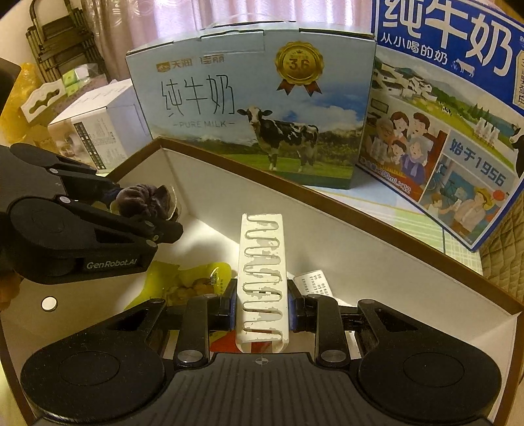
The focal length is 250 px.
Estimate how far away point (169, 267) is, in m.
0.251
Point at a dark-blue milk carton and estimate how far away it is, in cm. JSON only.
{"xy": [458, 114], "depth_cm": 17.1}
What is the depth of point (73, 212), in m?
0.104
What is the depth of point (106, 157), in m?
0.355
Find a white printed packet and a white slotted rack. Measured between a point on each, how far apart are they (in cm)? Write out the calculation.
White printed packet: at (314, 281), depth ≈ 19.5 cm
White slotted rack: at (262, 268), depth ≈ 12.7 cm
Gap in the image plane ≈ 4.9 cm
Depth gap = 19.5 - 12.7 = 6.8 cm
Total distance = √(gap in the image plane² + depth gap²) = √(4.9² + 6.8²) = 8.4 cm
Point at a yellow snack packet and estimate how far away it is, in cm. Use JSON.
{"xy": [194, 281], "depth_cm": 22.8}
